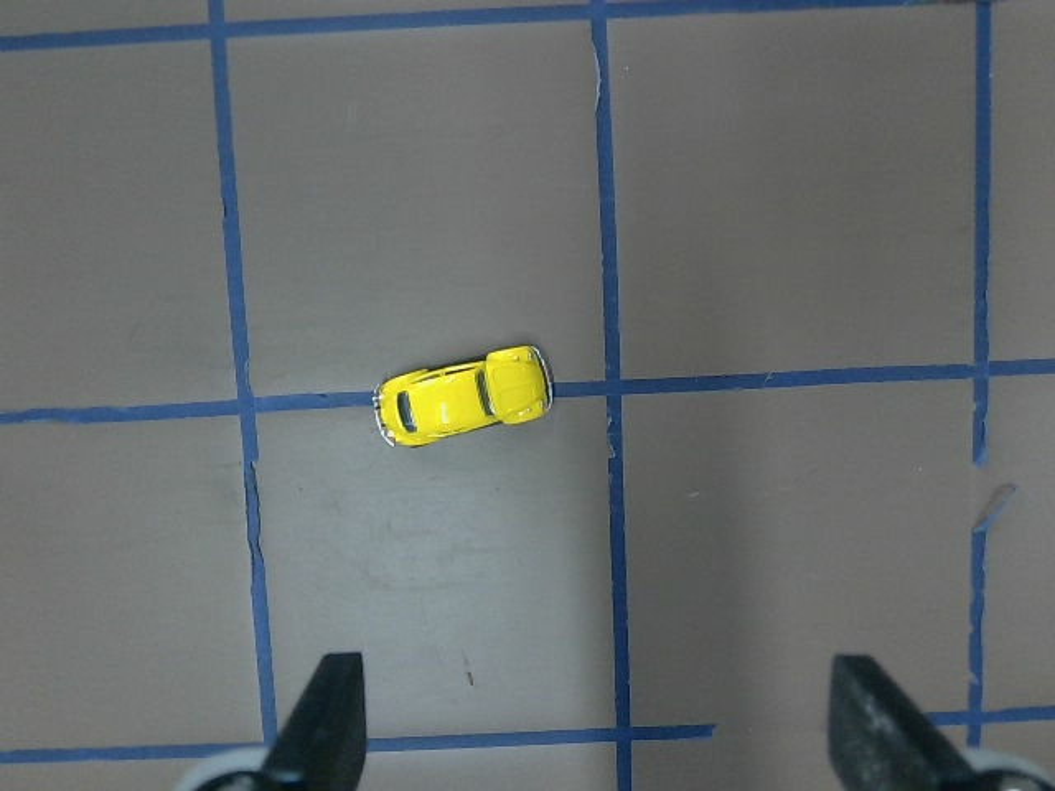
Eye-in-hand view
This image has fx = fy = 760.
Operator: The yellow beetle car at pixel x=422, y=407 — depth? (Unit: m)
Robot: 0.481 meters
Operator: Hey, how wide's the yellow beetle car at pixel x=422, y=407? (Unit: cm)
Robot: 4.3 centimeters
